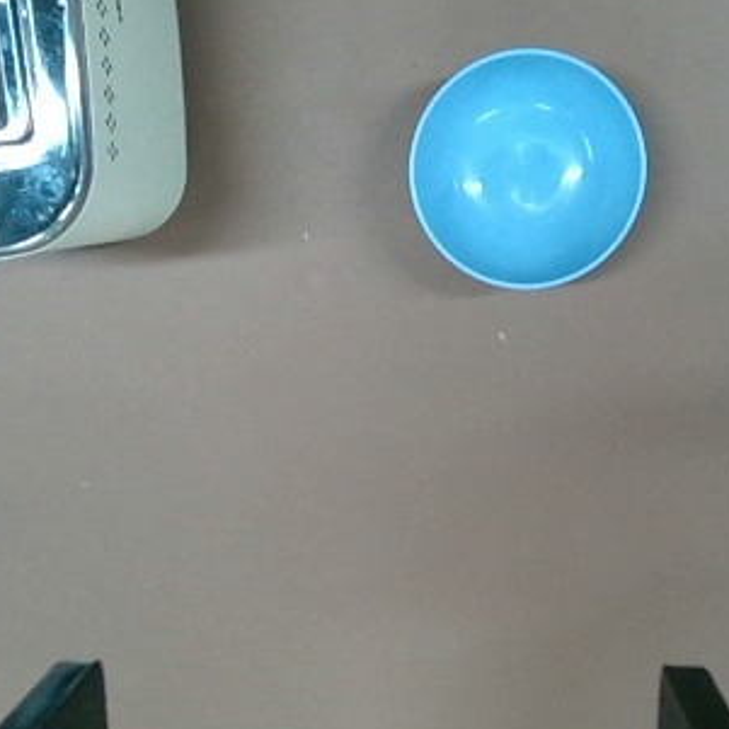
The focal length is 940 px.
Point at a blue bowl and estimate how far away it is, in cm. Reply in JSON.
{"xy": [526, 146], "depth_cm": 56.7}
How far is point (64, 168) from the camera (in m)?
0.421
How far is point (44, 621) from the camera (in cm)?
65.2
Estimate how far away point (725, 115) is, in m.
0.579
